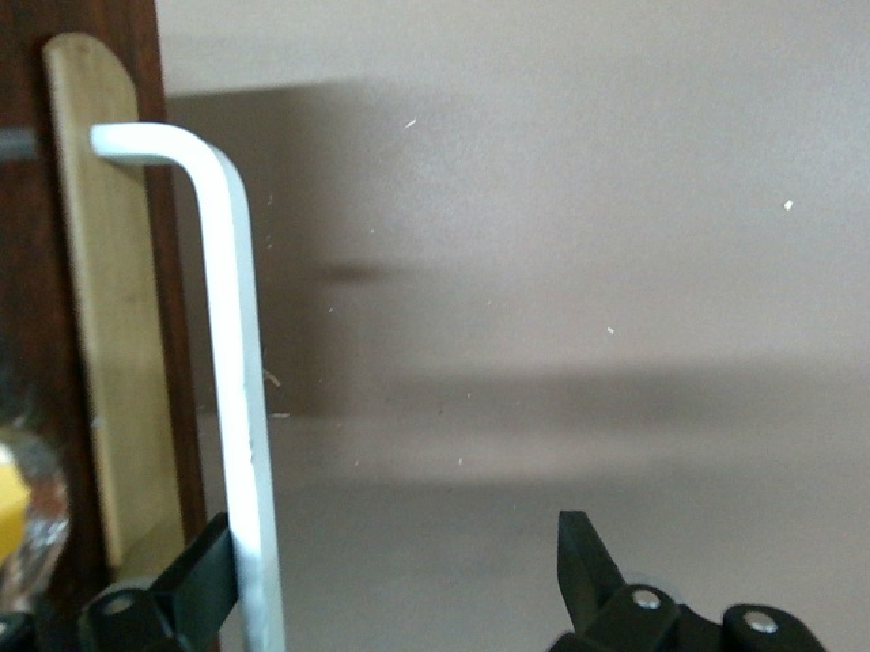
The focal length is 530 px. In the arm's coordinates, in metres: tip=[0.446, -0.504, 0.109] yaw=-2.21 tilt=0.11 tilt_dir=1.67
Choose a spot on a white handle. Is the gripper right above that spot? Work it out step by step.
White handle: at (239, 394)
Going straight down, the gripper lands at: (436, 415)
Error right in the image ~ -0.037 m
Error up in the image ~ 0.052 m
Image right, in the arm's axes = (cos(yaw), sin(yaw)) = (cos(-2.21), sin(-2.21)) = (-0.597, -0.803)
Image up, in the arm's axes = (-sin(yaw), cos(yaw)) = (0.803, -0.597)
Move = error right * image right + error up * image up = -0.037 * (-0.597, -0.803) + 0.052 * (0.803, -0.597) = (0.064, -0.001) m
Goal = tip + move = (0.446, -0.504) + (0.064, -0.001) = (0.510, -0.505) m
Length of the move = sqrt(0.064**2 + (-0.001)**2) = 0.064 m
Lined up (within 0.02 m)? 0.064 >= 0.02, so no
